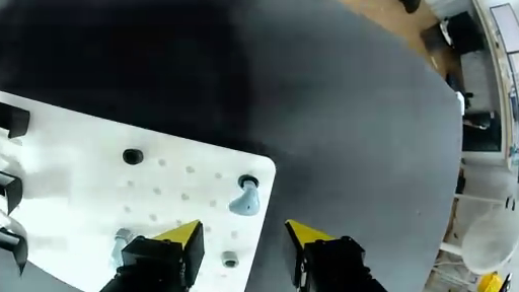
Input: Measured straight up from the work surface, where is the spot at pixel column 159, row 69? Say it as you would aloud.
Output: Zero centimetres.
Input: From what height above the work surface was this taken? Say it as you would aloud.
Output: Sixteen centimetres.
